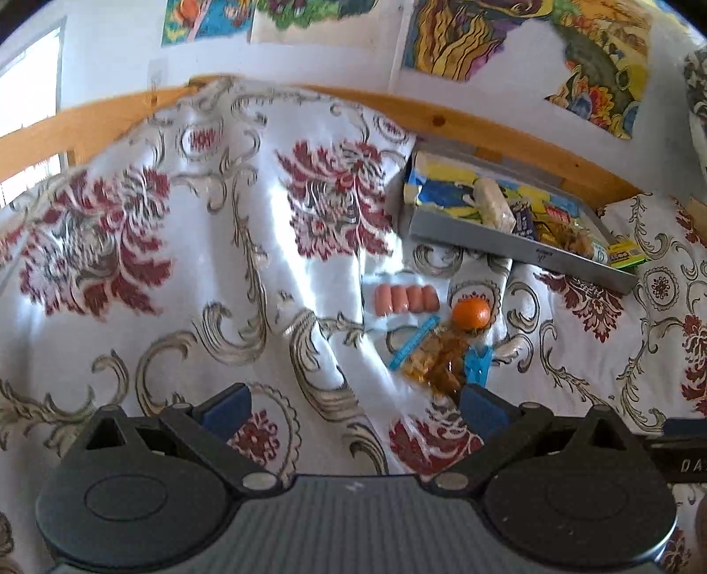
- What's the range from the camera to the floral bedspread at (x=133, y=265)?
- 0.220 m
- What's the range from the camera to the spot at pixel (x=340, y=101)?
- 0.407 m
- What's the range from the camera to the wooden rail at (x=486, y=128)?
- 0.488 m
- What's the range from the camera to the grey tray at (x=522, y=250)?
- 0.349 m
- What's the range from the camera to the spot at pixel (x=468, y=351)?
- 0.279 m
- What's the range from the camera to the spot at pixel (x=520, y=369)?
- 0.299 m
